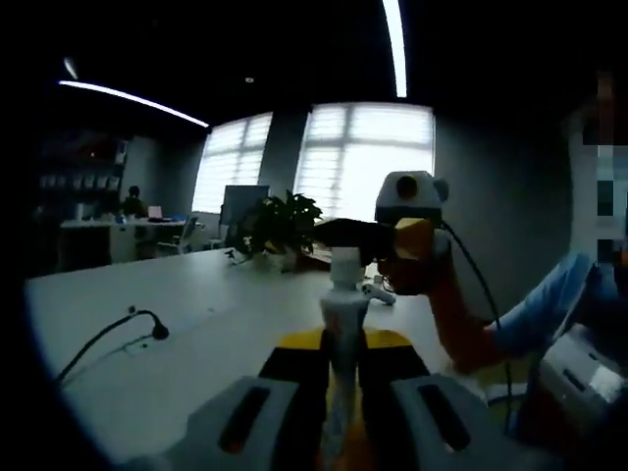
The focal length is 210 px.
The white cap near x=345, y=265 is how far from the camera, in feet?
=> 0.3
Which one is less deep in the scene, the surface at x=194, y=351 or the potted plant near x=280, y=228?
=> surface at x=194, y=351
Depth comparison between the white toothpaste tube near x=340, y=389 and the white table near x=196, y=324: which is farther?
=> white table
